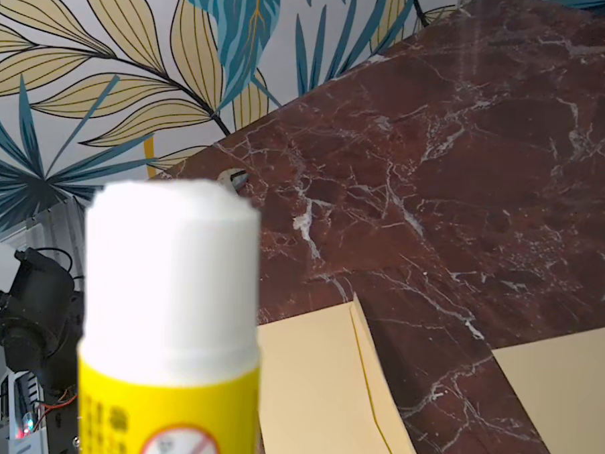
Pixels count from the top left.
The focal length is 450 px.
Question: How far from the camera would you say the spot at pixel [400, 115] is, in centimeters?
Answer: 65.7

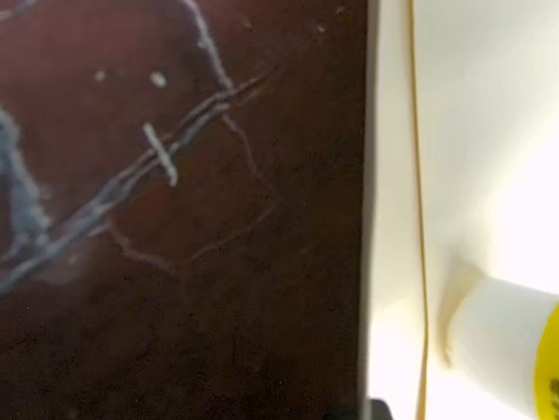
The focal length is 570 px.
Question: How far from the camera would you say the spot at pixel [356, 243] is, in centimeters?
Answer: 11.1

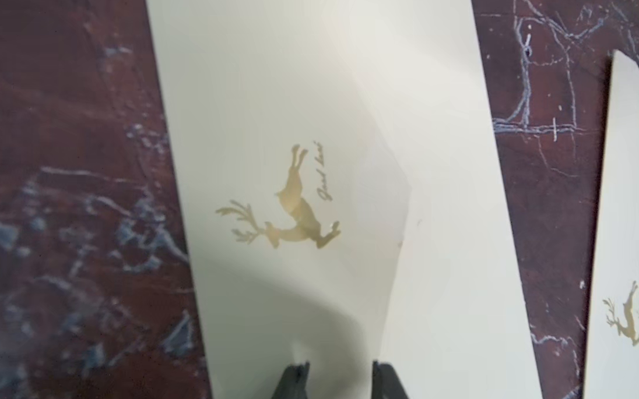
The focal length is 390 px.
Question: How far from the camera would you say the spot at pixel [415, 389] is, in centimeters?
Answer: 12.4

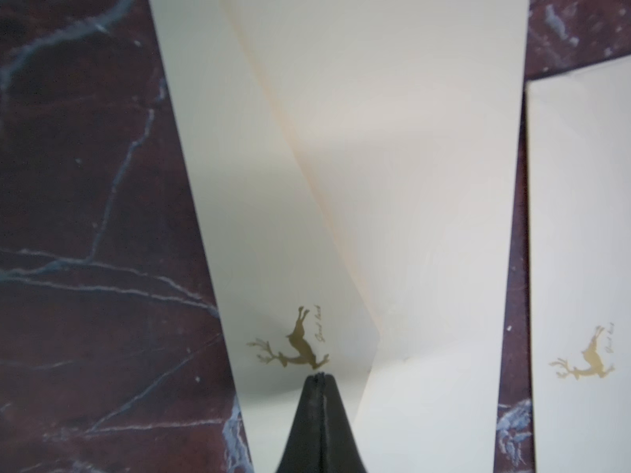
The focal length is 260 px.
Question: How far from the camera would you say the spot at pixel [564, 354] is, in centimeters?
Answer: 11.3

